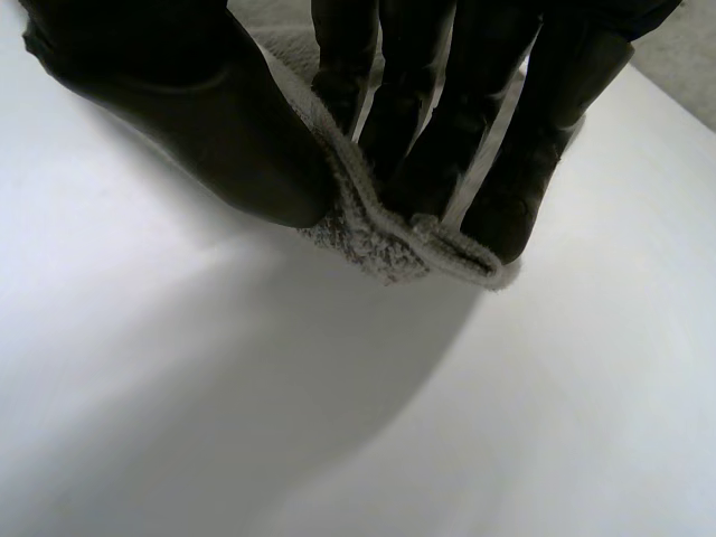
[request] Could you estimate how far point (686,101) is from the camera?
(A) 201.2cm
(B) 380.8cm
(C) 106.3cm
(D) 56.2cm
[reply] D
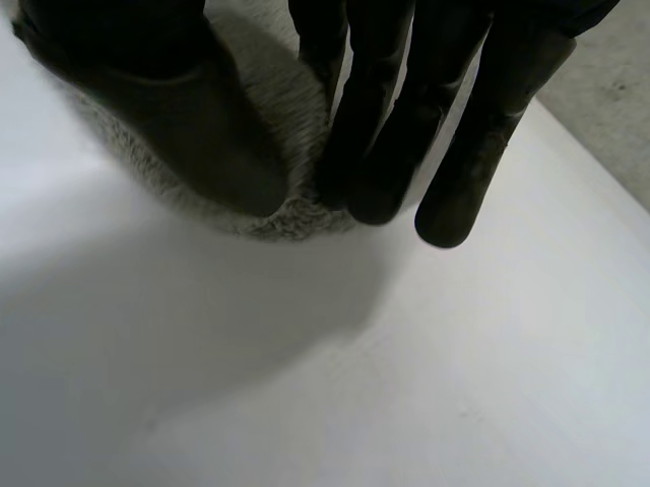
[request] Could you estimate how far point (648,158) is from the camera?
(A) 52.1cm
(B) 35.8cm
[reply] A
